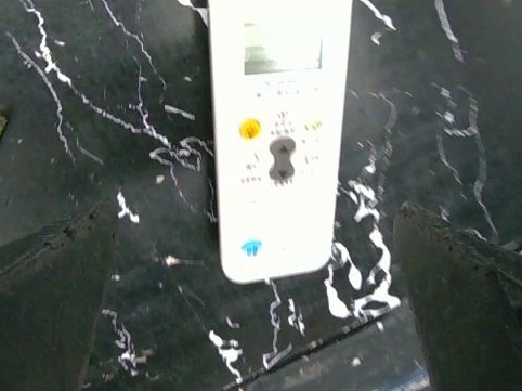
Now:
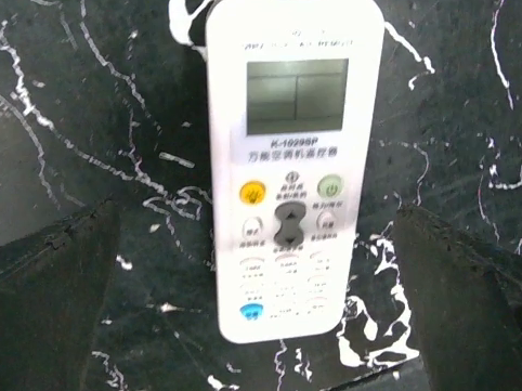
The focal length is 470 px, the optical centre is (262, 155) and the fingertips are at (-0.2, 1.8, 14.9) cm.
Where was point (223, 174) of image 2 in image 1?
[223, 114]
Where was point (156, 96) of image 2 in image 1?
[162, 53]
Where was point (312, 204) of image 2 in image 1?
[300, 139]
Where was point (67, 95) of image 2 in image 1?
[85, 53]
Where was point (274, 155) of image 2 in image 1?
[267, 94]
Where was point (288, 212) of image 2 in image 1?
[281, 146]
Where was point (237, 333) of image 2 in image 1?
[239, 273]
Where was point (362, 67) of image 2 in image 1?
[337, 15]
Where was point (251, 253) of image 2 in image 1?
[250, 188]
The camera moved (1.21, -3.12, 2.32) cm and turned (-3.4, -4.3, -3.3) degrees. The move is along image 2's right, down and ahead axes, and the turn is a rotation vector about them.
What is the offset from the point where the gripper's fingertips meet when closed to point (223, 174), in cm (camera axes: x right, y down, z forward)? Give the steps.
Match in image 1: (223, 114)
Lens distortion: small
With the camera's turn undone = (223, 114) rotated by (3.4, 4.3, 3.3) degrees = (261, 85)
Parallax in y = 85 - 174 = -89 px
Pixels from centre = 85 - 155 = -70 px
Depth = (focal length * move down - pixels from centre * move ahead) / parallax = (470 * (-3.12) - (-70) * 2.32) / (-89) = (-1466.4 - (-162.4)) / (-89) = -1304 / (-89) = 14.7 cm
Right of the camera = (x - centre x) * depth / focal length = (223 - 262) * 14.7 / 470 = -1.2 cm
Down from the camera = (y - centre y) * depth / focal length = (174 - 155) * 14.7 / 470 = 0.6 cm
Offset = (right, down, depth) - fingertips = (-1.2, 0.6, 14.7) - (-0.2, 1.8, 14.9) = (-1.0, -1.2, -0.2) cm
Is that point where the fingertips would close? maybe
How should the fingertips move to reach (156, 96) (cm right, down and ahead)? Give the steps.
Match in image 1: (162, 53)
Lens distortion: small
With the camera's turn undone = (162, 53) rotated by (3.4, 4.3, 3.3) degrees = (204, 20)
Parallax in y = 20 - 96 = -76 px
Pixels from centre = 20 - 155 = -135 px
Depth = (focal length * move down - pixels from centre * move ahead) / parallax = (470 * (-3.12) - (-135) * 2.32) / (-76) = (-1466.4 - (-313.2)) / (-76) = -1153.2 / (-76) = 15.2 cm
Right of the camera = (x - centre x) * depth / focal length = (156 - 262) * 15.2 / 470 = -3.4 cm
Down from the camera = (y - centre y) * depth / focal length = (96 - 155) * 15.2 / 470 = -1.9 cm
Offset = (right, down, depth) - fingertips = (-3.4, -1.9, 15.2) - (-0.2, 1.8, 14.9) = (-3.2, -3.7, 0.3) cm
Is that point where the fingertips would close? no
